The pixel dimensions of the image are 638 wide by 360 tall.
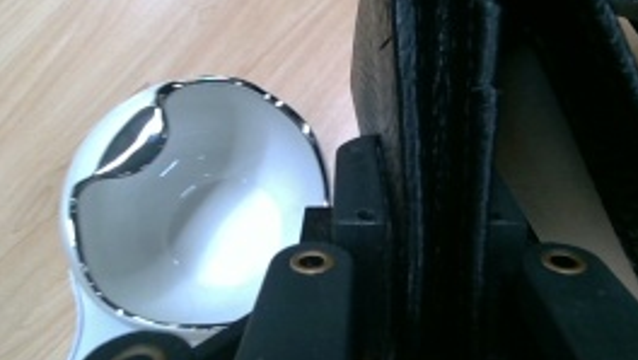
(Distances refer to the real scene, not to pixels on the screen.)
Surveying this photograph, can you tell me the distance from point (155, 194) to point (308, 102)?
5.04 inches

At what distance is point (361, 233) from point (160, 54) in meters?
0.362

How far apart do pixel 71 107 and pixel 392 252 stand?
367 mm

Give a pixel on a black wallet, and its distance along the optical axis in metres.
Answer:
[470, 78], 0.072 metres

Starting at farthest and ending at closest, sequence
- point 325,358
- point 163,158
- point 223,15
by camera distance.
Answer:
point 223,15
point 163,158
point 325,358

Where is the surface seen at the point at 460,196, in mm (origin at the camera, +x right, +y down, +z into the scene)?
(20, 2, 74)

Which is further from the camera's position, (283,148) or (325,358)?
(283,148)

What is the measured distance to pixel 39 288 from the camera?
34.1 cm

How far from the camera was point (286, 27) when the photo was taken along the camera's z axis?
1.339 feet

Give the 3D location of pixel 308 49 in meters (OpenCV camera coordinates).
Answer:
(-0.008, -0.101, 0.400)

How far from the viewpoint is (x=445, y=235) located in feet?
0.250

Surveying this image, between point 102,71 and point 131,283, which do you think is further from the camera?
point 102,71

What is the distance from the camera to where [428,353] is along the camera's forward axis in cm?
7.9

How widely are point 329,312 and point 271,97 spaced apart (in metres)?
0.228

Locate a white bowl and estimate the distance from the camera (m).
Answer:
[192, 211], 0.335 m

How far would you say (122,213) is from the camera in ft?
0.931

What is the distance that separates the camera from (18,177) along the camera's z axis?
0.369 m

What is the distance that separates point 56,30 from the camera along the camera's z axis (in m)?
0.413

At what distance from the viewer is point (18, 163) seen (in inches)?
14.66
